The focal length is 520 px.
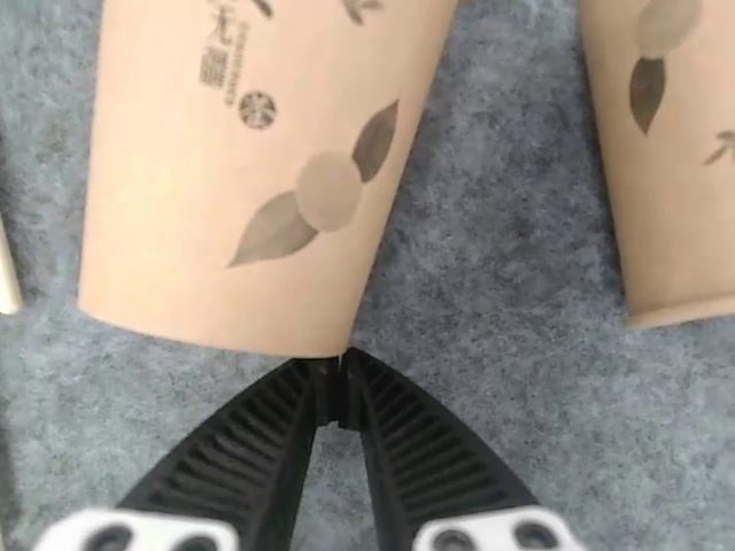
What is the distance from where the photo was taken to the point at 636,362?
142 mm

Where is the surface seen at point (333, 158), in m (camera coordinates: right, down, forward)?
(-0.005, -0.019, 0.089)

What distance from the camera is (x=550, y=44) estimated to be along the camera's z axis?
0.15m

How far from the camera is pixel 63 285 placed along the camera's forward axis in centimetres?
13.5

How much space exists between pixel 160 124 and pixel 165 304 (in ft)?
0.10

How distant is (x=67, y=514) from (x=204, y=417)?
0.04 metres

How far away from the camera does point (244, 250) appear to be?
0.291 feet

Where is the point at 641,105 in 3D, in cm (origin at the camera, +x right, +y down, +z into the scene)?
(5.7, -3.4, 10.8)

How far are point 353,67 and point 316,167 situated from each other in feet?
0.06

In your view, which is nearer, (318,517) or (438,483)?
(438,483)

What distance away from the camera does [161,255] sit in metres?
0.09

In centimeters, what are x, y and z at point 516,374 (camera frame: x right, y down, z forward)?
(4.1, 2.8, 14.0)

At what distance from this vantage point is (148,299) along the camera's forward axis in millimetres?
90

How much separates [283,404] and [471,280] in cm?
6.3

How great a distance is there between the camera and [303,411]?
0.10 m

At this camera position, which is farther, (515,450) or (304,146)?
(515,450)

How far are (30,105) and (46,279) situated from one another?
0.05 m

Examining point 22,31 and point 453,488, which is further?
point 22,31

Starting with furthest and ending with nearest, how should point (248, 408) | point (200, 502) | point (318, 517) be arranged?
point (318, 517) → point (248, 408) → point (200, 502)

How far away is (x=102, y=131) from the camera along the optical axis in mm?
90

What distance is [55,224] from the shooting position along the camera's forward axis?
13.6 centimetres

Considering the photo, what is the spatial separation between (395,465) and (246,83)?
0.221 feet

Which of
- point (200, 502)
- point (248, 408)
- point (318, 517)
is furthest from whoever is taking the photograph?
point (318, 517)
